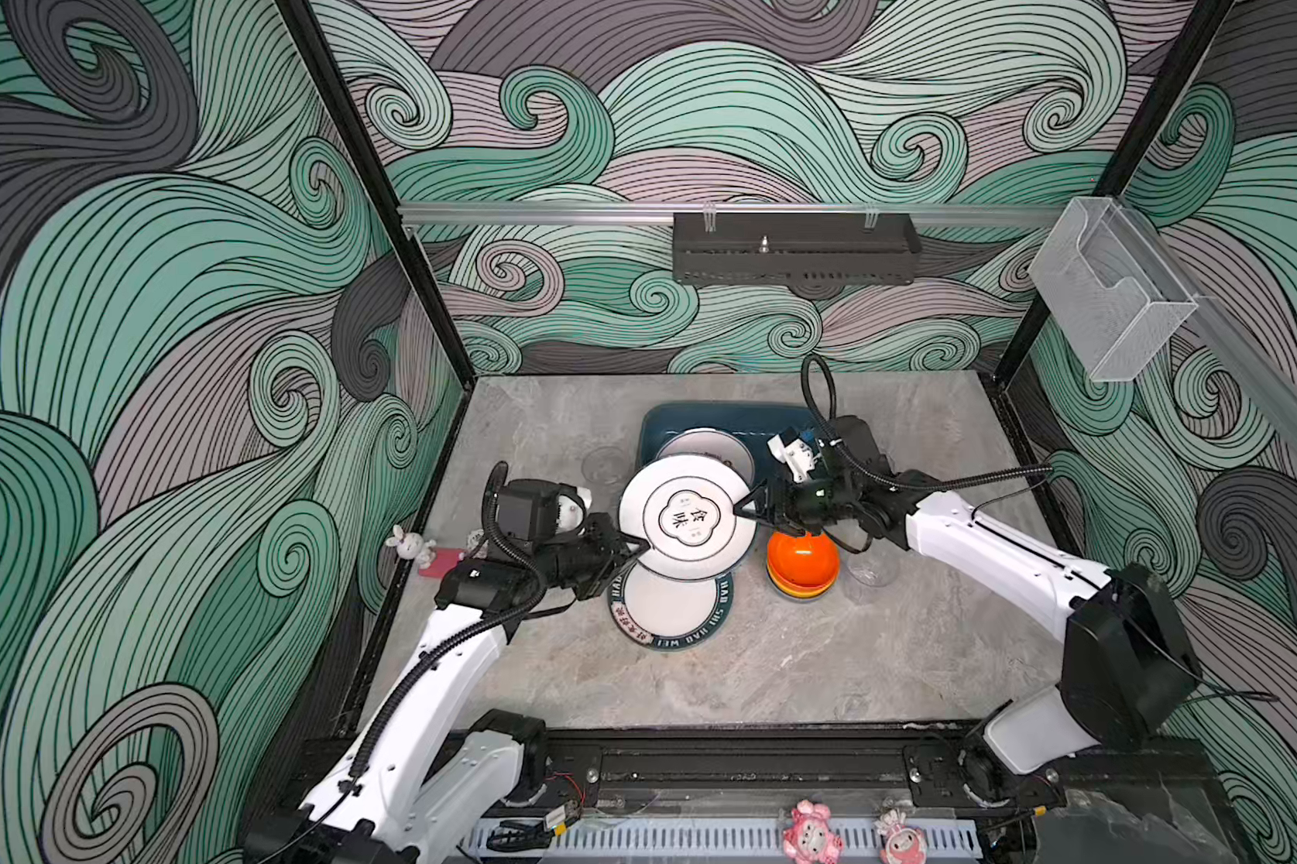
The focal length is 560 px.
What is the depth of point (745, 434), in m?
1.156
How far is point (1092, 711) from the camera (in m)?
0.460
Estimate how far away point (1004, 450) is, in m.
1.126
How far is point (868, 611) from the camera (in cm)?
90.6
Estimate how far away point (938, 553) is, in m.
0.581
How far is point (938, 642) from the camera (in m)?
0.875
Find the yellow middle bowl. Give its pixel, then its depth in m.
(795, 593), 0.862 m
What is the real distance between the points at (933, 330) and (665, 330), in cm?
57.5
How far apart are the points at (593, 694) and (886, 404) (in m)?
0.797
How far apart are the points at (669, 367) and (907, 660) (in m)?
0.756
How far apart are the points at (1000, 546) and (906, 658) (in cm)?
41.3
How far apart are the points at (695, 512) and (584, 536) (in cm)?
17.6
